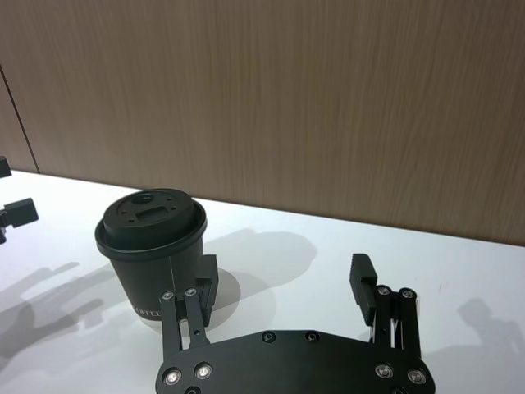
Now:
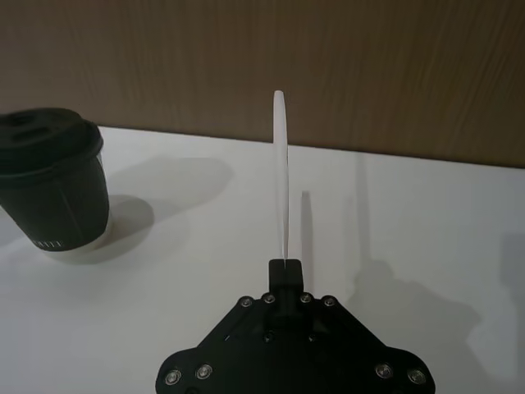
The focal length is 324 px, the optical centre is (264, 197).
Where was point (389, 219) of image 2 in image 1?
[504, 363]
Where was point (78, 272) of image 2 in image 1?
hidden
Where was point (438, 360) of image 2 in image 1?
out of view
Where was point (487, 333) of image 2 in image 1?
out of view
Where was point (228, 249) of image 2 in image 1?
hidden
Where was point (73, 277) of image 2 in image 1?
hidden
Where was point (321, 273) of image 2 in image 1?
out of view
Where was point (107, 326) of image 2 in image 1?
out of view
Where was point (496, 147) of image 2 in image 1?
out of view
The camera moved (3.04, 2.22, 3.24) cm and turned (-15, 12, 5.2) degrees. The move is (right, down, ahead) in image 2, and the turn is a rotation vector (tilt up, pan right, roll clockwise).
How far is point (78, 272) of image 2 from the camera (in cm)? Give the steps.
Same point in image 1: hidden, so can't triangulate
Estimated depth ≈ 22.8 cm
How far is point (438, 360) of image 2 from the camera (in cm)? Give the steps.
Same point in image 1: out of view, so can't triangulate
Estimated depth ≈ 19.3 cm
